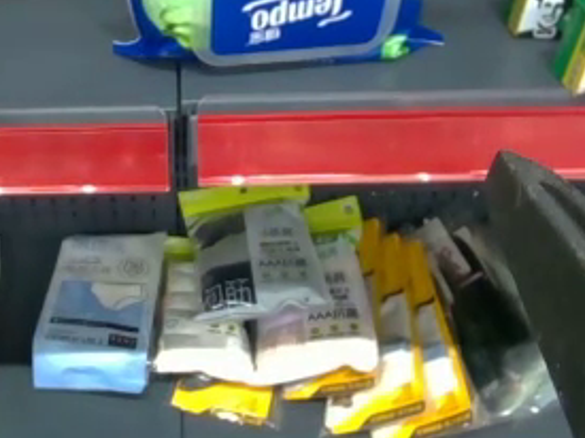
What depth does the camera see the spot at pixel x=198, y=419 at?
=> about 70.8 centimetres
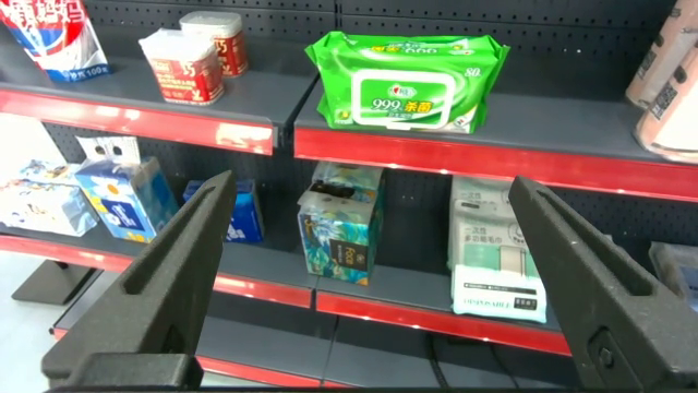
What depth does the camera see the spot at pixel x=40, y=48 at?
=> about 52.1 centimetres
